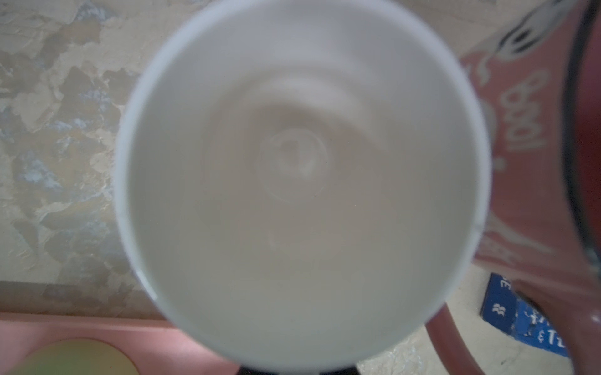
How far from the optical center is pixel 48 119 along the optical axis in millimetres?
132

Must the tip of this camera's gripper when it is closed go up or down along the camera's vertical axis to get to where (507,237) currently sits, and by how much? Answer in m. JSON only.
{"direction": "up", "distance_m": 0.038}

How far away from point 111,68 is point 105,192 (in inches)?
2.98

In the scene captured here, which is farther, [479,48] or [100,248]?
[100,248]

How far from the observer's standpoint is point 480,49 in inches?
2.46

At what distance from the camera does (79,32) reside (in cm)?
13.4

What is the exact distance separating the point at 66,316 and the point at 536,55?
0.760 feet

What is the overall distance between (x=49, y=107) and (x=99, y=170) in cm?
4.6

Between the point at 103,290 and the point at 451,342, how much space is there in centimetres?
19.5

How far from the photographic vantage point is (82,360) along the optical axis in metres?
0.123

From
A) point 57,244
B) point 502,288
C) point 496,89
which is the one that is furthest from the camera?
point 502,288

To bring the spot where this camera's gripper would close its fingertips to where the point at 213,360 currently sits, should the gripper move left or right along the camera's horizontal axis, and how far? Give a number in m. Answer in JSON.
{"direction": "left", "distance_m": 0.055}

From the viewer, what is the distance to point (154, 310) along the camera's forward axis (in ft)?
0.457

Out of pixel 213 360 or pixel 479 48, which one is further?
pixel 213 360

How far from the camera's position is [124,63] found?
137 mm

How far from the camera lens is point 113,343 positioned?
0.134 meters

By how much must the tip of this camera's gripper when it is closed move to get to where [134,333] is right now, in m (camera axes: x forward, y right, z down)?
(0.041, -0.104, 0.039)

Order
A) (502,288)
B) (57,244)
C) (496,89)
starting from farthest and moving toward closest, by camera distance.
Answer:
1. (502,288)
2. (57,244)
3. (496,89)

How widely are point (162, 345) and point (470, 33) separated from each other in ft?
1.021

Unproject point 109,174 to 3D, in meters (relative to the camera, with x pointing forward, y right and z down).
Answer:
(0.137, -0.122, -0.006)

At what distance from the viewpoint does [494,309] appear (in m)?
0.162

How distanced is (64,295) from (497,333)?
31.8cm

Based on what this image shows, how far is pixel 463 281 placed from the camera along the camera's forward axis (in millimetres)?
169

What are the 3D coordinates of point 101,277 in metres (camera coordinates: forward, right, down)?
(0.136, -0.126, 0.056)

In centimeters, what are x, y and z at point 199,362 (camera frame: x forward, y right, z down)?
(14.1, -6.5, 11.2)

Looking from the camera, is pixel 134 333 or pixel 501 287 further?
pixel 501 287

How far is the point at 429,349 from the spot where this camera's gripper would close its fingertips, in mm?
145
